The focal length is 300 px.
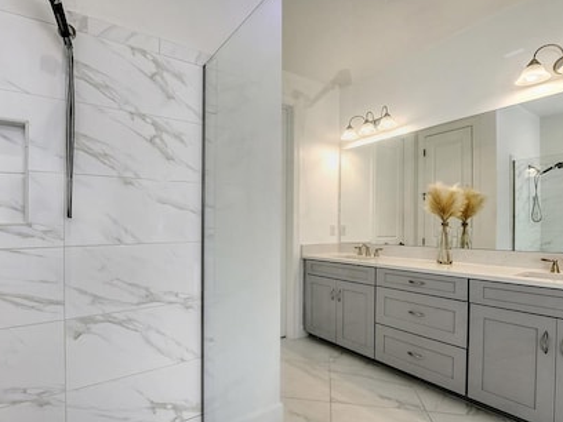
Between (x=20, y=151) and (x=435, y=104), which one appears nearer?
(x=20, y=151)

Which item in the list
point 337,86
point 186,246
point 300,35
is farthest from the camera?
point 337,86

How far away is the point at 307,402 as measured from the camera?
173 centimetres

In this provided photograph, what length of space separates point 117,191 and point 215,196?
420 mm

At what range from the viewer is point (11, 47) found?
3.05ft

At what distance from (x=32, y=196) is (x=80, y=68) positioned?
497mm

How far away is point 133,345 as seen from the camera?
1.13m

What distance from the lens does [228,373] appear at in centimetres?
138

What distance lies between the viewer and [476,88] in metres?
2.11

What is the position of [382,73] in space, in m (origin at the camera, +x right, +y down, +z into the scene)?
(0.73, -1.01, 2.36)

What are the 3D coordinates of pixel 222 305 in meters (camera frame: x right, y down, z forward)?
(-0.29, 0.45, 1.38)

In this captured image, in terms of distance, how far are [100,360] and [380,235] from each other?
6.87 feet

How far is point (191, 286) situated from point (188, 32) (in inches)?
43.5

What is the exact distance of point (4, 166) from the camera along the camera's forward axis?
92 cm

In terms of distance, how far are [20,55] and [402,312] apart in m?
2.37

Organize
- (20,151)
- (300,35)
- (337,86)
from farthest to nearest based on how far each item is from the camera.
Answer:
1. (337,86)
2. (300,35)
3. (20,151)

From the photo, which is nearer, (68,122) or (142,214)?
(68,122)

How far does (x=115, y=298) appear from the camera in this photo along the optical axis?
109 cm

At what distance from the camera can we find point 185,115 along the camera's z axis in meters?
1.29

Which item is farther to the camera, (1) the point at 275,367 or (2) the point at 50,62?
(1) the point at 275,367

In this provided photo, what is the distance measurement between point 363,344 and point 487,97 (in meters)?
1.84

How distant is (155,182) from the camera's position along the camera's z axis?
3.96 feet

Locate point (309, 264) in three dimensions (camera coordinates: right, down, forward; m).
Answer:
(0.19, 0.39, 2.23)
